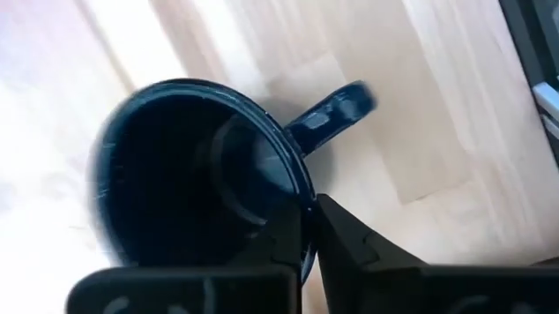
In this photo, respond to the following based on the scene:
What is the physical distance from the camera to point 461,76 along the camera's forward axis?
16.8 cm

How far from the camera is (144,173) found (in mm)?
139

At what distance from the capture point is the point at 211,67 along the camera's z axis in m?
0.191

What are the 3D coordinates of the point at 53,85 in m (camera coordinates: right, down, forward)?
(-0.169, -0.053, 0.213)

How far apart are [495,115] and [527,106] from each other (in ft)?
0.057

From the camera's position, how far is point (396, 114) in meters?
0.178

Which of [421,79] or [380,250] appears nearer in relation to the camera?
[380,250]

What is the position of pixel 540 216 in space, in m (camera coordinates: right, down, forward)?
(0.164, 0.037, 0.176)

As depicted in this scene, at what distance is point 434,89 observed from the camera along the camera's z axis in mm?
172

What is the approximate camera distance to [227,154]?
0.568 ft

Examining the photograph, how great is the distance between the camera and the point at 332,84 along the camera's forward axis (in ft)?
0.592

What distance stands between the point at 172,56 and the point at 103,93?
0.061 m

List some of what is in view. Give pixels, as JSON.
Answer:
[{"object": "handle", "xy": [337, 113]}]

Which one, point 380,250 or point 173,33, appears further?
point 173,33

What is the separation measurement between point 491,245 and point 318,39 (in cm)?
17.5

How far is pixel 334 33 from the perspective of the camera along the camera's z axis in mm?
174

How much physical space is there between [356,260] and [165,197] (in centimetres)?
11.9
